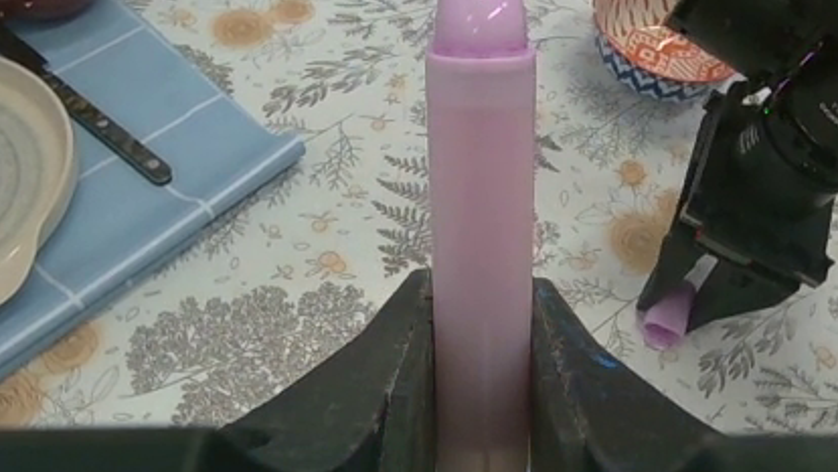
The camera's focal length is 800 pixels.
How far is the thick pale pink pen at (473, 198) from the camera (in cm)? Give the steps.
Actual size ≈ 1.4 cm
Edge pixels: (430, 198), (533, 198)
Size in the image = 533 - 430 = 103 px
Depth = focal length × actual size / size in the image = 800 × 1.4 / 103 = 10.9 cm
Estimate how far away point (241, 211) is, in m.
0.47
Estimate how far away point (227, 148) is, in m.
0.49
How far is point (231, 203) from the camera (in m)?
0.46
